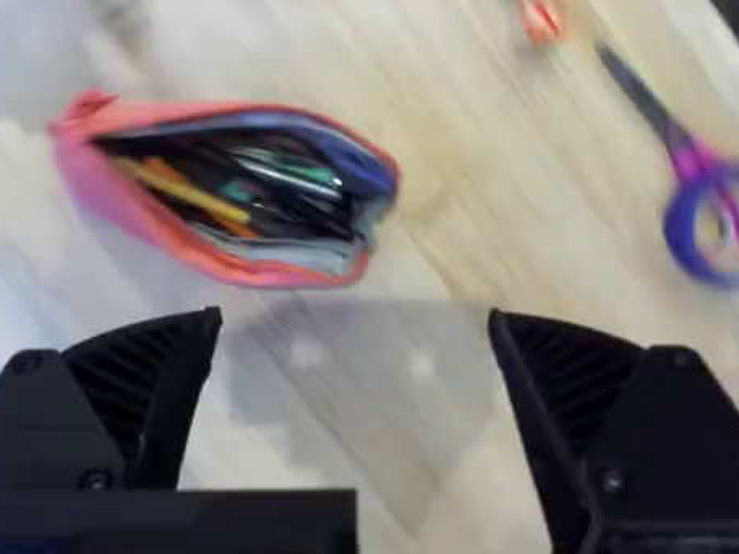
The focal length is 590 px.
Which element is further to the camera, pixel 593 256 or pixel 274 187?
pixel 593 256

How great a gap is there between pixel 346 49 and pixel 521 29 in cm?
13.8

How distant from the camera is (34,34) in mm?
411

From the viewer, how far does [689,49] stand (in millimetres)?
483

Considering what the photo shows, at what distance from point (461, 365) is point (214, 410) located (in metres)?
0.185

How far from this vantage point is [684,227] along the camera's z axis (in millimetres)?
455

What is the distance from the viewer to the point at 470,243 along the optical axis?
454mm

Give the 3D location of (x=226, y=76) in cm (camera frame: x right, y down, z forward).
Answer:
(-10.5, -14.7, 43.0)

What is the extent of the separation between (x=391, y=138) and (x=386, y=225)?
0.217ft

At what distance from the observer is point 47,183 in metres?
0.411

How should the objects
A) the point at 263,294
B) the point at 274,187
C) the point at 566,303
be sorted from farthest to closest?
the point at 566,303 > the point at 263,294 > the point at 274,187

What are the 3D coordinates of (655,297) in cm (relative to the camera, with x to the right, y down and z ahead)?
(22.5, 1.6, 47.5)

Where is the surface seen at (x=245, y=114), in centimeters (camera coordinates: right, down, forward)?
(-7.1, -9.4, 33.7)

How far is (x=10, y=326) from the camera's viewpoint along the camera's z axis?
1.334 feet

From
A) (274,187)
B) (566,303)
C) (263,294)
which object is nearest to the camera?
(274,187)

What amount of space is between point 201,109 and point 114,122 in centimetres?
4.9

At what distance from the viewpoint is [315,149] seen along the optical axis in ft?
1.299

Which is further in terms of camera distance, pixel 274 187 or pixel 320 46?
pixel 320 46

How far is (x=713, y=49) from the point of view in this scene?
1.596 ft

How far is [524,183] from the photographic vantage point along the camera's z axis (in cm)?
46.1

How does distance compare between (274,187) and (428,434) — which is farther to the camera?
(428,434)

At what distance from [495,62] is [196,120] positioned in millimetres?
244

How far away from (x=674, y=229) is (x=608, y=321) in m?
0.087
